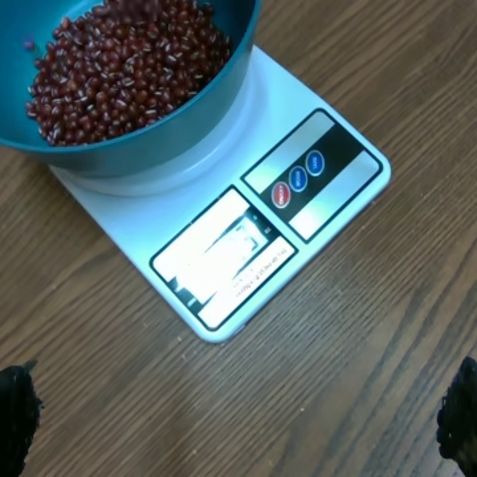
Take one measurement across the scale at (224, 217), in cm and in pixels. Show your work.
True span ≈ 15.1 cm
Edge pixels: (133, 262), (314, 92)
Span in the image = √((314 - 133)² + (262 - 92)²) = 248 px
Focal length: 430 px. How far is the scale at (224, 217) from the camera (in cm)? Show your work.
Distance from the camera = focal length × true span / span in the image = 430 × 15.1 / 248 = 26.2 cm
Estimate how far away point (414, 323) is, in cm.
24.3
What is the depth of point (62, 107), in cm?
24.6
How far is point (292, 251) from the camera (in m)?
0.25
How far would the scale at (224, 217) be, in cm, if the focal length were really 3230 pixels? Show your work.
Distance from the camera = focal length × true span / span in the image = 3230 × 15.1 / 248 = 196.7 cm
